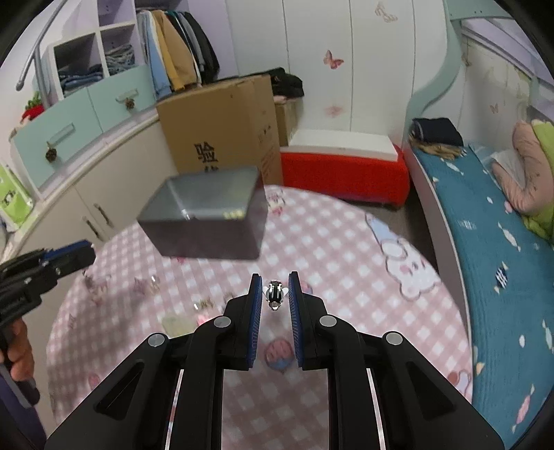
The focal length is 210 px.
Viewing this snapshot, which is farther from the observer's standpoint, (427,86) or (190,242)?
(427,86)

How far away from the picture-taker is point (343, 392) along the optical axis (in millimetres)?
45

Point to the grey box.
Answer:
(208, 216)

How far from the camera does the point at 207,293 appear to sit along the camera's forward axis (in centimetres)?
22.3

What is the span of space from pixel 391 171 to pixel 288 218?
1053mm

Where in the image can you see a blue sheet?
(492, 249)

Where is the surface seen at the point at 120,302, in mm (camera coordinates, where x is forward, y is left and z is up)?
(219, 203, -96)

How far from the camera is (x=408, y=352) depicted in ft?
0.18

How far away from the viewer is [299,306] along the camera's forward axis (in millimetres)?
89

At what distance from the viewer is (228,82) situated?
72.1 centimetres

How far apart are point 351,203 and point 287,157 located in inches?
20.72

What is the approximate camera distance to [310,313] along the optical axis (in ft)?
0.29

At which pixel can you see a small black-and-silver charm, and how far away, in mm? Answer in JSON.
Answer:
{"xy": [274, 293], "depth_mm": 126}

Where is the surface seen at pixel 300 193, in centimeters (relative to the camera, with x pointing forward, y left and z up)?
(32.3, -4.2, 5.6)

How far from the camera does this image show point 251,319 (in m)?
0.08

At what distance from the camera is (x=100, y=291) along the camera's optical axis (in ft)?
0.76

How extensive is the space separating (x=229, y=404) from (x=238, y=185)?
0.26m

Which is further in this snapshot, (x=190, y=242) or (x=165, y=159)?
(x=165, y=159)

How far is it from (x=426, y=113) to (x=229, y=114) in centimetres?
124.2

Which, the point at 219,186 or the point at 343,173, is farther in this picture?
the point at 343,173

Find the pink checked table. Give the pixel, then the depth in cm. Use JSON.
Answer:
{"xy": [346, 277], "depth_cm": 21.6}

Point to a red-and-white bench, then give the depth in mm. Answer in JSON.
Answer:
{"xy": [343, 165], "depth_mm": 1129}
